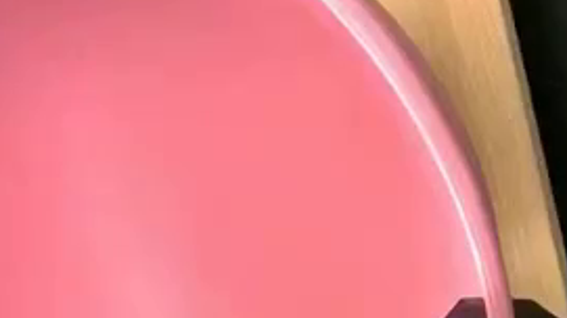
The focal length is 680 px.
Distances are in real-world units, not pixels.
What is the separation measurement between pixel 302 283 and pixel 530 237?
12.1 centimetres

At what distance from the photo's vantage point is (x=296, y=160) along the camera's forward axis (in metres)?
0.14

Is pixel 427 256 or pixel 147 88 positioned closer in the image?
pixel 427 256

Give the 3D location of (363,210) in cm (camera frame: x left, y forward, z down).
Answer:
(-1.6, 13.8, 1.0)

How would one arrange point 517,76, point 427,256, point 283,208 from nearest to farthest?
1. point 427,256
2. point 283,208
3. point 517,76

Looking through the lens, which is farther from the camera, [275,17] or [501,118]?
[501,118]

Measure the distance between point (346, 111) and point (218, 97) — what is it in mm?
30

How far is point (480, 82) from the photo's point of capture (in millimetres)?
240

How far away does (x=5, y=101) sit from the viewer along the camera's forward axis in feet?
0.53

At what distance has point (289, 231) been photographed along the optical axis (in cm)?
15.2

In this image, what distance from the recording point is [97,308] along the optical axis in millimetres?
173

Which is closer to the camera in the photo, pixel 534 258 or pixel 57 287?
pixel 57 287

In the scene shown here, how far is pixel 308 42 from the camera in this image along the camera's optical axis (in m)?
0.13

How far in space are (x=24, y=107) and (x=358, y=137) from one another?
2.95 inches

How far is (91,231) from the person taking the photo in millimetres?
171

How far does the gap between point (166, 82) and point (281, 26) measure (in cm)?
3.3

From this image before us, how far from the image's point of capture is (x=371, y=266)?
13.9cm

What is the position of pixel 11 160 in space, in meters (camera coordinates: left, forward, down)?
(0.058, 0.166, 0.001)

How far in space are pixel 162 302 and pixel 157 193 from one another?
0.03m

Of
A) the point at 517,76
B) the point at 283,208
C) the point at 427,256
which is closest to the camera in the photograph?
the point at 427,256

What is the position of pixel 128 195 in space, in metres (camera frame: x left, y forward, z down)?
(0.034, 0.168, 0.009)

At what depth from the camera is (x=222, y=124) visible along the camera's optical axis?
0.497ft

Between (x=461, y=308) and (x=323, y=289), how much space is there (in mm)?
58
